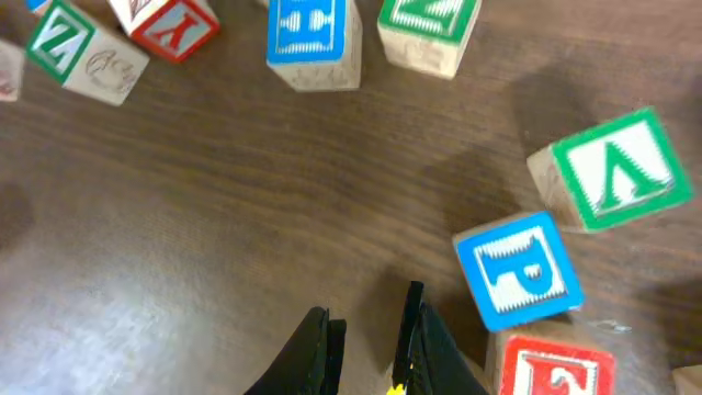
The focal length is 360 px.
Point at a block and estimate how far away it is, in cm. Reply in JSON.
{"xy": [608, 173], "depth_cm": 10.8}
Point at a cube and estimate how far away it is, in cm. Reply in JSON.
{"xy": [425, 26], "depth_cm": 12.3}
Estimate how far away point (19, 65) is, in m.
0.197
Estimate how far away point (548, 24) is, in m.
0.142
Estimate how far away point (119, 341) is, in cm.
17.9
